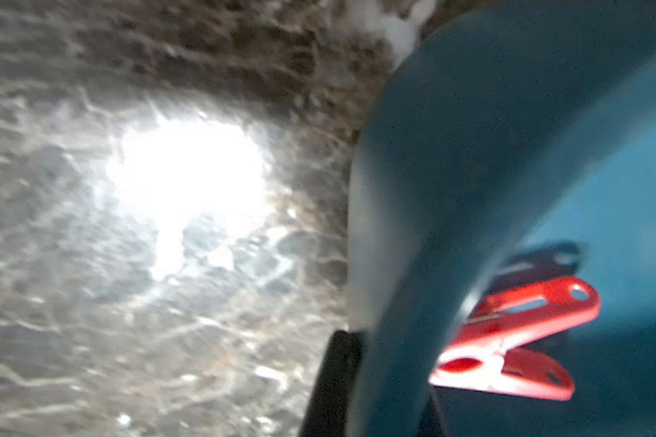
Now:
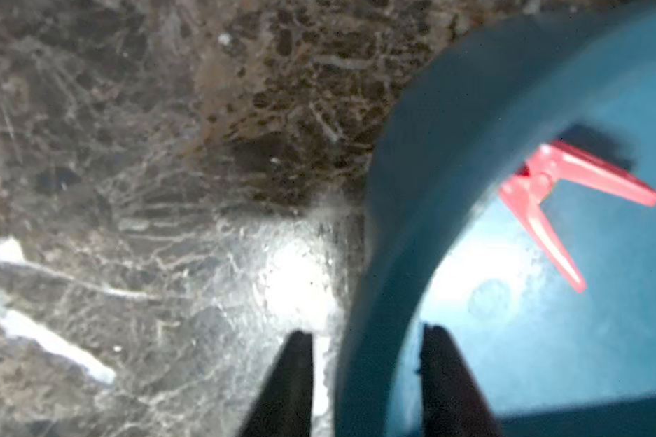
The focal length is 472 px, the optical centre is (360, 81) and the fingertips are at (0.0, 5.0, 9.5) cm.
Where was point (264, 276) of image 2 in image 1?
[123, 120]
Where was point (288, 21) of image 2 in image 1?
out of view
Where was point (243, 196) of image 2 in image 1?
[107, 21]
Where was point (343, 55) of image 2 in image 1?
out of view
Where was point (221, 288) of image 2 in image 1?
[67, 125]
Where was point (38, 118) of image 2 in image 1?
out of view
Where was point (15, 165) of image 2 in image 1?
out of view
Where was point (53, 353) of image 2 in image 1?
out of view
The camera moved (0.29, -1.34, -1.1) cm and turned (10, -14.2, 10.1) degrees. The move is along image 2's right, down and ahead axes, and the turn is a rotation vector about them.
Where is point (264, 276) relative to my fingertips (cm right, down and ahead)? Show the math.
Same point in image 1: (123, 120)
Lens distortion: small, but non-square pixels can throw off triangulation
Depth ≈ 12.1 cm
Right of the camera ≈ -2.5 cm
Down from the camera ≈ 4.7 cm
Offset = (right, down, depth) - fingertips = (-2.5, 4.7, 12.1) - (0.0, 5.0, 9.5) = (-2.5, -0.3, 2.6) cm
If I closed now, would that point be between the fingertips? no
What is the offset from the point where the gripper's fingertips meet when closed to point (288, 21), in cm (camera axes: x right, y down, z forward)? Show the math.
Same point in image 1: out of view, so can't triangulate
Depth ≈ 10.8 cm
Right of the camera = (x - centre x) × depth / focal length = (288 - 360) × 10.8 / 472 = -1.6 cm
Down from the camera = (y - centre y) × depth / focal length = (21 - 81) × 10.8 / 472 = -1.4 cm
Offset = (right, down, depth) - fingertips = (-1.6, -1.4, 10.8) - (0.0, 5.0, 9.5) = (-1.6, -6.4, 1.3) cm
If I closed now, would that point be between the fingertips? no
